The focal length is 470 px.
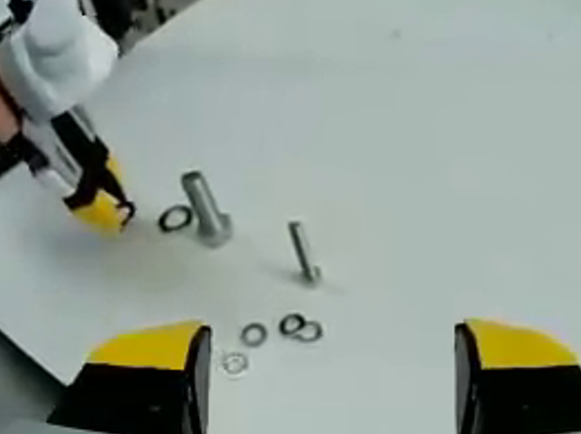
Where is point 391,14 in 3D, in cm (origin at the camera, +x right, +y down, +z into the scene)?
(15.8, -31.3, 67.1)

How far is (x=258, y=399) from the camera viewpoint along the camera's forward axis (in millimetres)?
288

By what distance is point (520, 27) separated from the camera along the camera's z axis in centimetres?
56.3

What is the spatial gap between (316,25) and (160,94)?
10.46 inches

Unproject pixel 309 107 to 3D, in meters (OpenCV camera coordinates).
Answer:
(0.021, -0.124, 0.521)

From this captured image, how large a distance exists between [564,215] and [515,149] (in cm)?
9.3

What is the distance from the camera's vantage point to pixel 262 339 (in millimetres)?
321

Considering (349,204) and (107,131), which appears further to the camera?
(107,131)

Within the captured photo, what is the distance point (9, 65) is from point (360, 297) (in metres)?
0.287

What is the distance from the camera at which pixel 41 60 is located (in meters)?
0.256

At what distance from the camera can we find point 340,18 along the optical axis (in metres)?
0.692

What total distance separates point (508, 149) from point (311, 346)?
0.254 m

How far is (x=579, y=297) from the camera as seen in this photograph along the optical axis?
0.914 feet

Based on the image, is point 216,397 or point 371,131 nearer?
point 216,397

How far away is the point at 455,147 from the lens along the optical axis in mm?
418

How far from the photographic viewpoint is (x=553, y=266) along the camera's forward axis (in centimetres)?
30.2

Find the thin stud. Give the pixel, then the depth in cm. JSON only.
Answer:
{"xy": [302, 249], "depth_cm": 32.6}

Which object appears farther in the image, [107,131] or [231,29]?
[231,29]

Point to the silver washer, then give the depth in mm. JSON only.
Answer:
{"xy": [176, 220], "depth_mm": 428}
